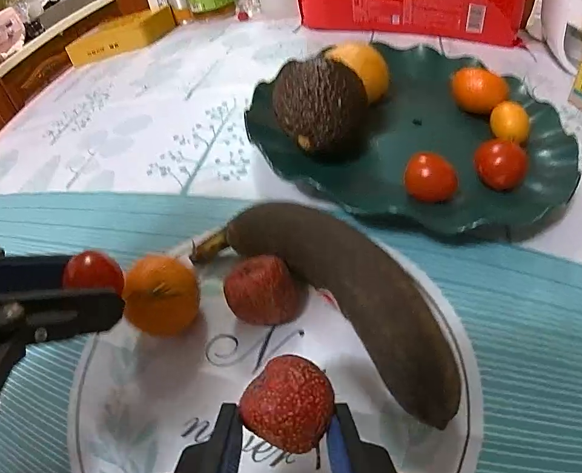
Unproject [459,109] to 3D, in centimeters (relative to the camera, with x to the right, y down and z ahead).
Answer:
(13.4, -10.9, 26.7)

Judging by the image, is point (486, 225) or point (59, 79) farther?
point (59, 79)

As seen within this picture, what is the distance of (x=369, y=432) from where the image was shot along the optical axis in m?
0.13

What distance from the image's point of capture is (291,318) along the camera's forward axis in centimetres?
17.2

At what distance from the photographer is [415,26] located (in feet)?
1.30

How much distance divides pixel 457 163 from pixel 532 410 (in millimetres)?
158

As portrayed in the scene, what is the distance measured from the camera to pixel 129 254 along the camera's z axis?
21.6 centimetres

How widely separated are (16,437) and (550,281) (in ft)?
1.04

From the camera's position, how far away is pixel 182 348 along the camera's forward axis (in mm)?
170

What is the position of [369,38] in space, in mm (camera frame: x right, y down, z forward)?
(94, -248, 402)

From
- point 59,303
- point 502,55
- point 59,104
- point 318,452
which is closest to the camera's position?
point 59,303

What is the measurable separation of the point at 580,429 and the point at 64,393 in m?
0.27

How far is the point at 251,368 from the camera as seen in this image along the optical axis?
159 mm

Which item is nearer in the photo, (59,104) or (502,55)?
(502,55)

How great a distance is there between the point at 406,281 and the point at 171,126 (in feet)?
0.83

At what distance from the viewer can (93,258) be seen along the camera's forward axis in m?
0.13

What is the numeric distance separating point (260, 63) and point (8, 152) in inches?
13.47

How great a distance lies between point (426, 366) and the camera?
12.4 centimetres

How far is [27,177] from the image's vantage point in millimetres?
319

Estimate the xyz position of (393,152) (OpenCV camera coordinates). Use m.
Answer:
(0.067, -0.058, 0.237)

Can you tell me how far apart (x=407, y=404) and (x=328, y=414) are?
0.147 ft

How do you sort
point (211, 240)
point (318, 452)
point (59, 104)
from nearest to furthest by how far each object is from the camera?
1. point (318, 452)
2. point (211, 240)
3. point (59, 104)

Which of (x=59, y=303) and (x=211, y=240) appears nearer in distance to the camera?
(x=59, y=303)
